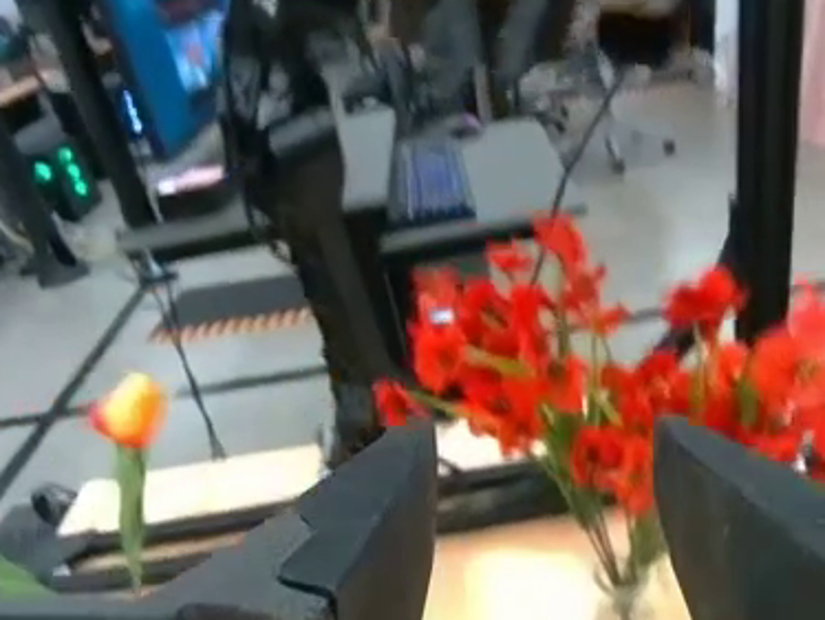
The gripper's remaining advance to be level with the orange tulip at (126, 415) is 27.6 centimetres.
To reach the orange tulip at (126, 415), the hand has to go left.
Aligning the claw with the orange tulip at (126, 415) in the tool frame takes 21.8 centimetres left and 13.0 centimetres down.
